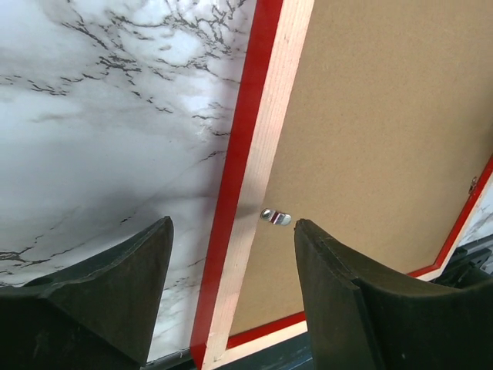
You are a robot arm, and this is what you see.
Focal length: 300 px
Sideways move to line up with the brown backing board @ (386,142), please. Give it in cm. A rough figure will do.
Approximately 11 centimeters to the right.
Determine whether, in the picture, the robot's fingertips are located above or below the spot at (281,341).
The robot's fingertips appear above the spot at (281,341) in the picture.
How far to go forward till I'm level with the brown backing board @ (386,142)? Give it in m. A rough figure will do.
Estimated 0.08 meters.
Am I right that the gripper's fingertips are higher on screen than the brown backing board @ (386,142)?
No.
